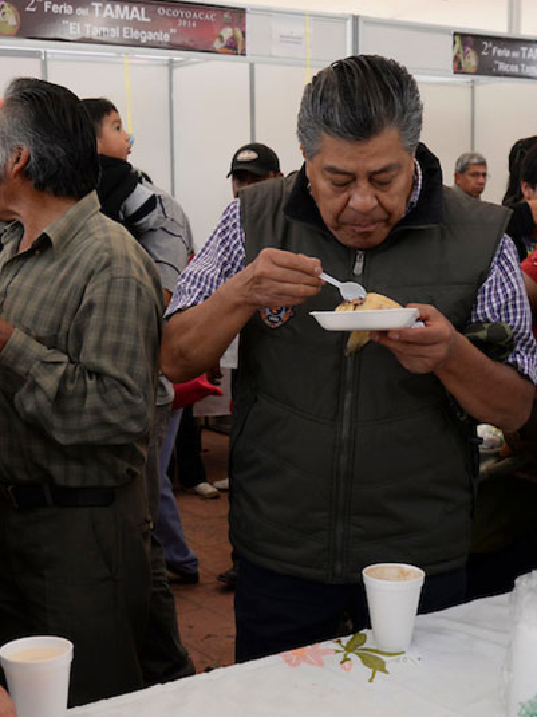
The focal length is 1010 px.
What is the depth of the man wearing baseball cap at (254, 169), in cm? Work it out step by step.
Opposite edges: (228, 177), (276, 154)
True size ≈ 29.4 cm
Size in pixels = √((276 - 228)² + (177 - 154)²) = 53 px
Distance = focal length × true size / size in pixels = 1010 × 29.4 / 53 = 560.3 cm
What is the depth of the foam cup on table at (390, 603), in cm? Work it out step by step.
Opposite edges: (393, 563), (393, 654)
True size ≈ 14.3 cm
Size in pixels = 654 - 563 = 91 px
Distance = focal length × true size / size in pixels = 1010 × 14.3 / 91 = 158.7 cm
